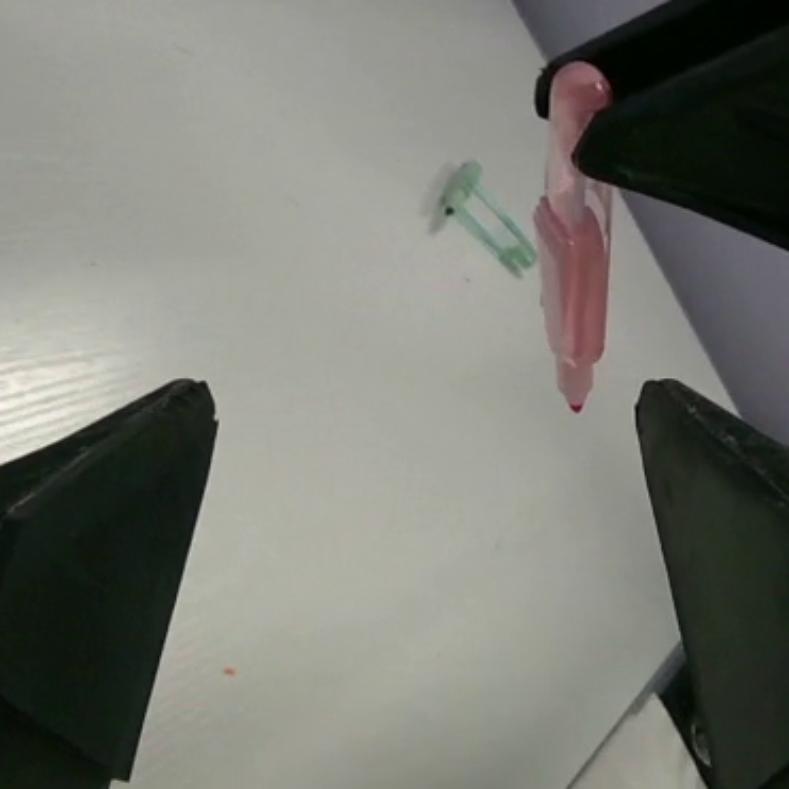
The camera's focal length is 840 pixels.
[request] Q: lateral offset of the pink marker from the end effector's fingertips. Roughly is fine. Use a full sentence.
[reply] Laterally, the pink marker lies away from the gripper tips by 3cm right.
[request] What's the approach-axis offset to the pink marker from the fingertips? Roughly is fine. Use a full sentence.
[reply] The approach-axis offset between the TCP and the pink marker is 5cm.
